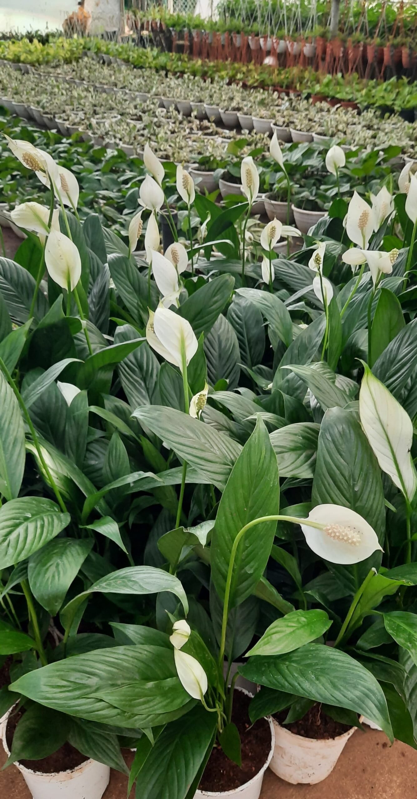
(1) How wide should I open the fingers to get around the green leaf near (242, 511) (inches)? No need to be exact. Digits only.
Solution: 3
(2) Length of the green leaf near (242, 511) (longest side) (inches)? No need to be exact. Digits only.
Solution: 9
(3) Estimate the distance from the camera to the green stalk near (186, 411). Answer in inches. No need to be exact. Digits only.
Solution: 40
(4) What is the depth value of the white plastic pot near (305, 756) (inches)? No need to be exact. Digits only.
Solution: 43
